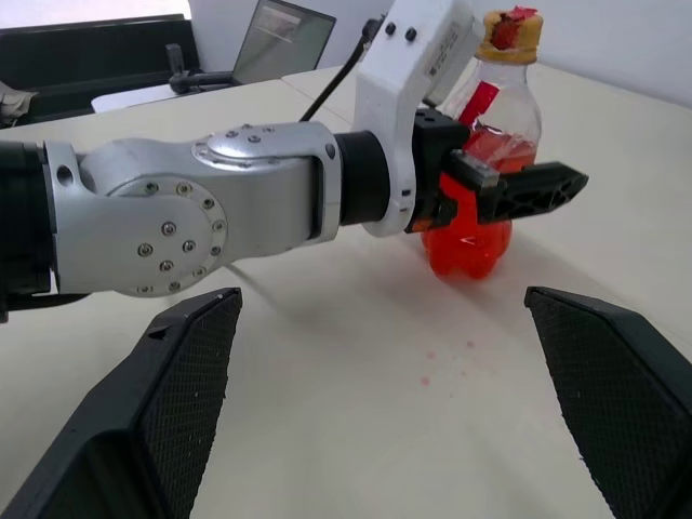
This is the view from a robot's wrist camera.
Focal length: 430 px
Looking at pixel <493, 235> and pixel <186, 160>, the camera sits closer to pixel <186, 160>.
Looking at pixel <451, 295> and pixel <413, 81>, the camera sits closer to pixel <413, 81>.
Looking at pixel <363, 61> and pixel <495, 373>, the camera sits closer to pixel <363, 61>.
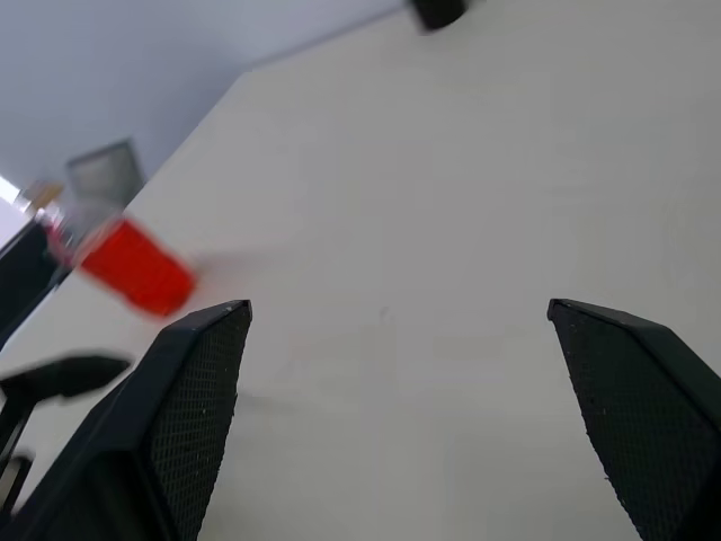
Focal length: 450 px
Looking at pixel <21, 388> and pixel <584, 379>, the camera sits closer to pixel <584, 379>.
